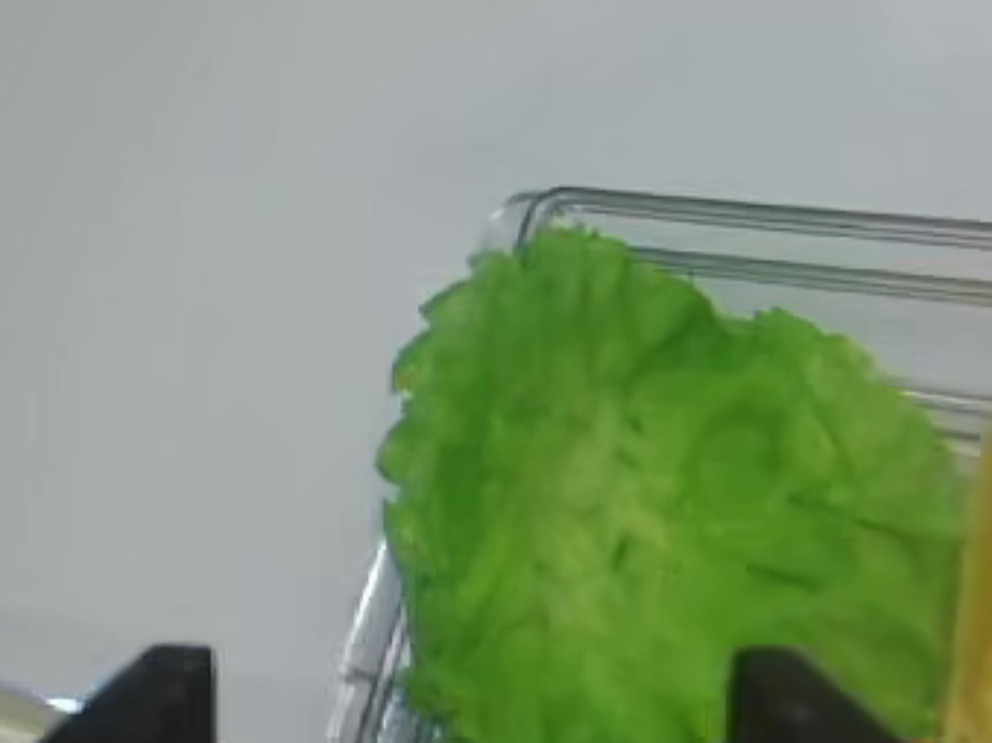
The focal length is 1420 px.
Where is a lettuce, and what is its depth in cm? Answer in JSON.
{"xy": [651, 487], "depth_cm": 31.2}
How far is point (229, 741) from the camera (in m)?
0.38
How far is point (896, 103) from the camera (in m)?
0.38
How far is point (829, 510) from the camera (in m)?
0.30
